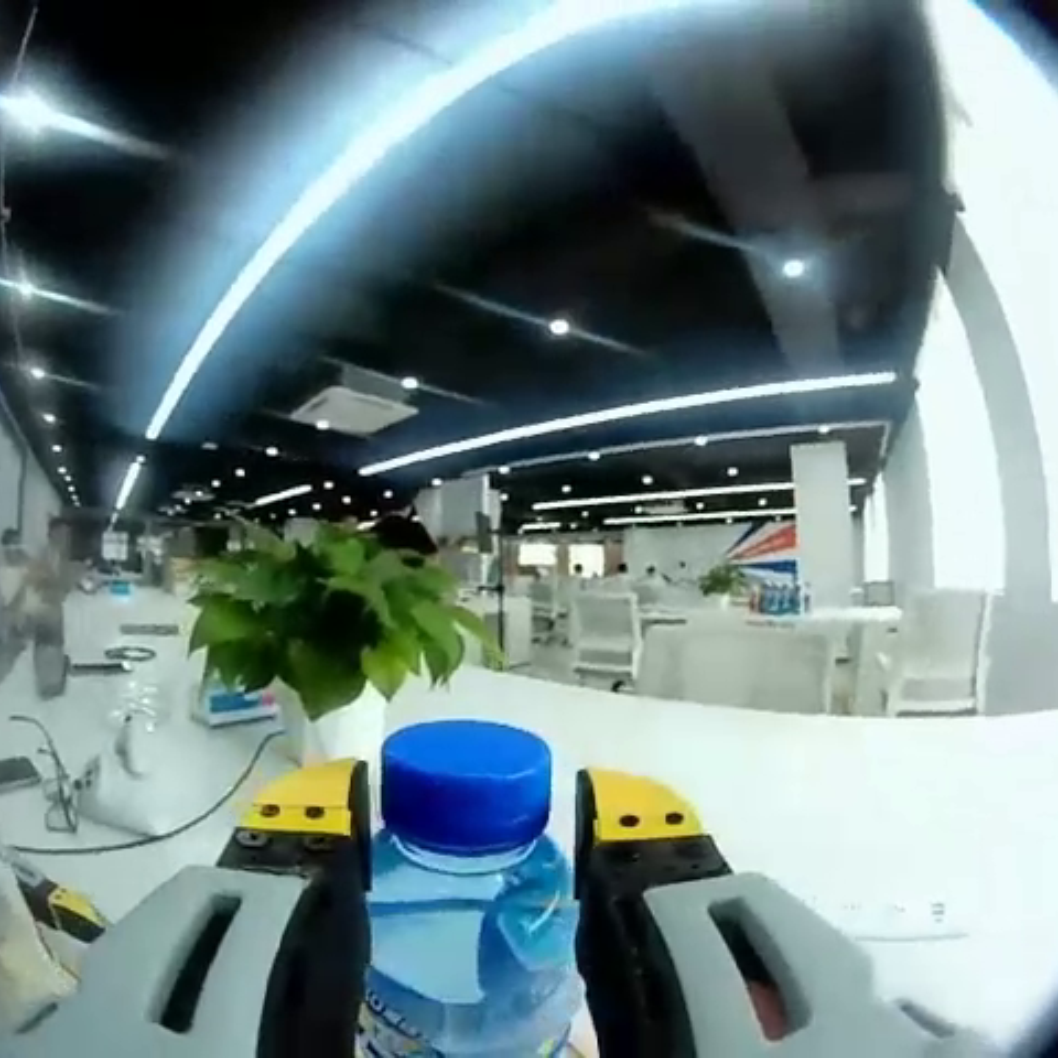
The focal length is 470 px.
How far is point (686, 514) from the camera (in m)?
4.640
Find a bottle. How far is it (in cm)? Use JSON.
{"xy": [479, 836], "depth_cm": 7.7}
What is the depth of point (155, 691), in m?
0.733
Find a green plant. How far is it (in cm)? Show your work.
Location: (331, 616)
Edge pixels: (344, 705), (348, 530)
Span in the image = √((348 − 344)² + (705 − 530)²) = 175 px
Real span ≈ 19.4 cm
Depth = focal length × real span ÷ span in the image = 470 × 19.4 ÷ 175 = 52.1 cm
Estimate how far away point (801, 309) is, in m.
2.300
